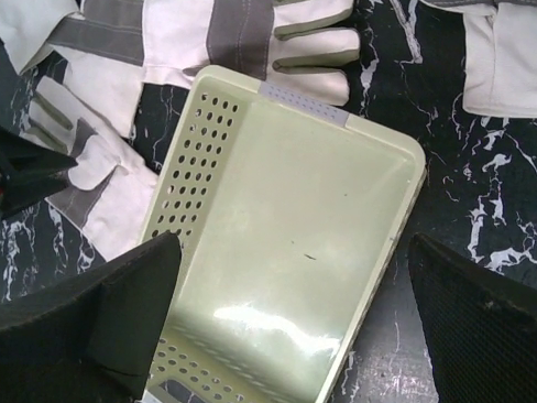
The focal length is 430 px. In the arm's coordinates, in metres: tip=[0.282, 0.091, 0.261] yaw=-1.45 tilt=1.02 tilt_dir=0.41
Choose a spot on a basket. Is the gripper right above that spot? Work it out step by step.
Basket: at (286, 195)
Going straight down, the gripper lands at: (395, 233)
Gap right in the image ≈ -0.123 m
Gap up in the image ≈ 0.034 m
Image right, in the arm's axes = (cos(yaw), sin(yaw)) = (cos(-1.45), sin(-1.45)) = (0.121, -0.993)
Image up, in the arm's axes = (-sin(yaw), cos(yaw)) = (0.993, 0.121)
Move = gap right × image right + gap up × image up = -0.123 × (0.121, -0.993) + 0.034 × (0.993, 0.121) = (0.019, 0.126) m
New position = tip + move = (0.282, 0.091) + (0.019, 0.126) = (0.301, 0.217) m
Length of the move = √(0.019² + 0.126²) = 0.127 m
Lined up (within 0.02 m)? 0.127 ≥ 0.02, so no
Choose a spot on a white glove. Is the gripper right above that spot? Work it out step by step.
White glove: at (106, 200)
Going straight down, the gripper lands at: (395, 233)
Gap right in the image ≈ -0.358 m
Gap up in the image ≈ 0.031 m
Image right, in the arm's axes = (cos(yaw), sin(yaw)) = (cos(-1.45), sin(-1.45)) = (0.121, -0.993)
Image up, in the arm's axes = (-sin(yaw), cos(yaw)) = (0.993, 0.121)
Move = gap right × image right + gap up × image up = -0.358 × (0.121, -0.993) + 0.031 × (0.993, 0.121) = (-0.013, 0.359) m
New position = tip + move = (0.282, 0.091) + (-0.013, 0.359) = (0.269, 0.450) m
Length of the move = √((-0.013)² + 0.359²) = 0.359 m
Lined up (within 0.02 m)? 0.359 ≥ 0.02, so no
